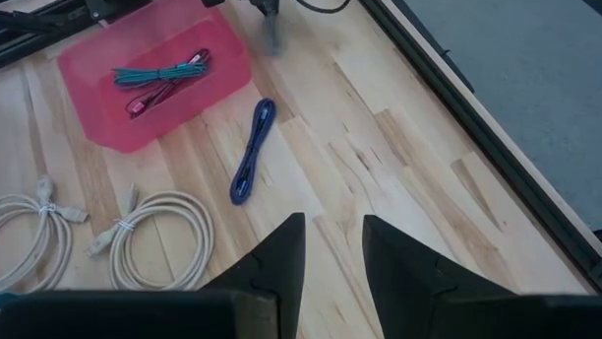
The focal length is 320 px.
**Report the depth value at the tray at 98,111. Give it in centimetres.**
It's about 49.7 cm away.

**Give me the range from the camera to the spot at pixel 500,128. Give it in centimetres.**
The depth is 43.6 cm.

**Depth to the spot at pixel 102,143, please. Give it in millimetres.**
Estimated at 457 mm.

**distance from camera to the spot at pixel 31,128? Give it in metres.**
I'd estimate 0.537 m.

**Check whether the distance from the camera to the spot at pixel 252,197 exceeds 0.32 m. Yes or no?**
Yes.

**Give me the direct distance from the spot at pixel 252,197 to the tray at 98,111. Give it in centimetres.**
The distance is about 28.1 cm.

